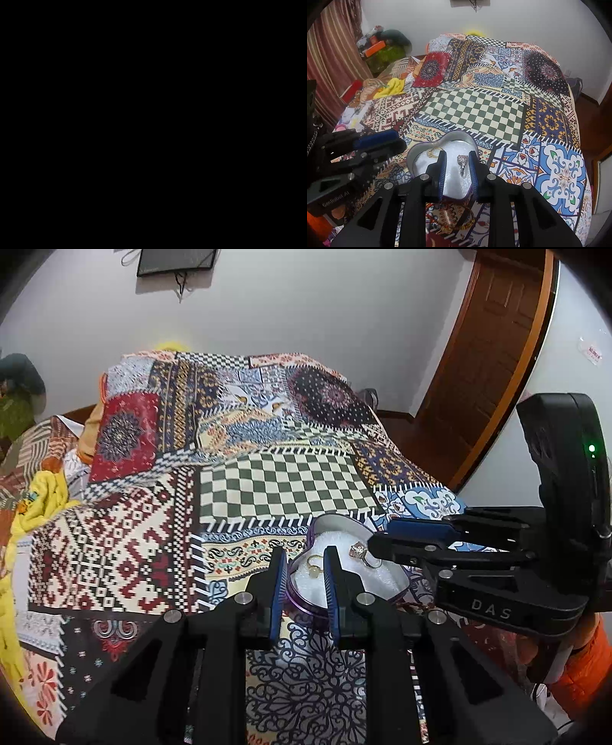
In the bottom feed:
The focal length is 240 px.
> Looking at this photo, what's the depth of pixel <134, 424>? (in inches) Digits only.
14.9
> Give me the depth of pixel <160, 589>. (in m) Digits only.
0.154
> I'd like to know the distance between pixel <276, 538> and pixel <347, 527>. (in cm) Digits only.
6.6
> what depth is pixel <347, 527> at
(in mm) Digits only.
213
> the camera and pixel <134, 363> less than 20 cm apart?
no
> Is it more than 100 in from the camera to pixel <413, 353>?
no
